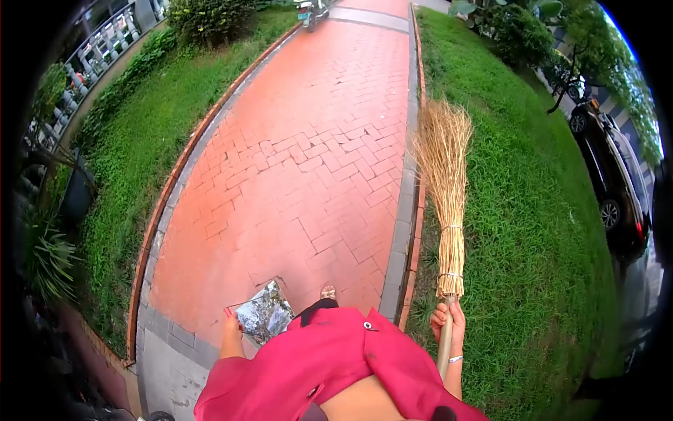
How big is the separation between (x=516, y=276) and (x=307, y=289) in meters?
1.487

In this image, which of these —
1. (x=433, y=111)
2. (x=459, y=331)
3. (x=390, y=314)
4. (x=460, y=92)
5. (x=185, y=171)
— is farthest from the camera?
(x=460, y=92)

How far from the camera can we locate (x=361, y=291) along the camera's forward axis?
1.297 meters

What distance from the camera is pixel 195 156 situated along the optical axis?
1.524 m

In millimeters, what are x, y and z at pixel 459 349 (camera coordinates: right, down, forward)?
(258, 300, 358)

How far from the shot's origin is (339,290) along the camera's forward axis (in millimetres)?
1276

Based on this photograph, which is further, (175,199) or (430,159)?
(175,199)

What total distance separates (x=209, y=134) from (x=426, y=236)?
2.014m

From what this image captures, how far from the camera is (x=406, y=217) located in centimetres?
150.8

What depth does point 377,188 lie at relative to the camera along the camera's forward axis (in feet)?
5.163

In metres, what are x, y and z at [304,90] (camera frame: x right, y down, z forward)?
(-0.371, -1.207, 1.864)

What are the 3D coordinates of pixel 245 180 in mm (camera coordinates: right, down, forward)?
(-731, -249, 1497)

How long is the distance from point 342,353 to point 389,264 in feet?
3.894

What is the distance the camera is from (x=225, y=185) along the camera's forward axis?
1465mm

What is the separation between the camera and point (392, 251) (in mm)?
1412

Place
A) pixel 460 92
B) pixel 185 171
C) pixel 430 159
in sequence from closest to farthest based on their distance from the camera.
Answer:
pixel 430 159, pixel 185 171, pixel 460 92

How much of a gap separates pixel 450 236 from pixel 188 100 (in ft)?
8.487

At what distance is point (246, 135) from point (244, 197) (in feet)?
1.958

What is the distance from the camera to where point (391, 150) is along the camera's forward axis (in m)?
1.713

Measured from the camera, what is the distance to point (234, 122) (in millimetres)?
1671

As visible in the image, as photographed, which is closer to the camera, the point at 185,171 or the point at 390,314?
the point at 390,314

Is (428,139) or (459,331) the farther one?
(428,139)

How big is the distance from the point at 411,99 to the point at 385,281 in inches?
72.19
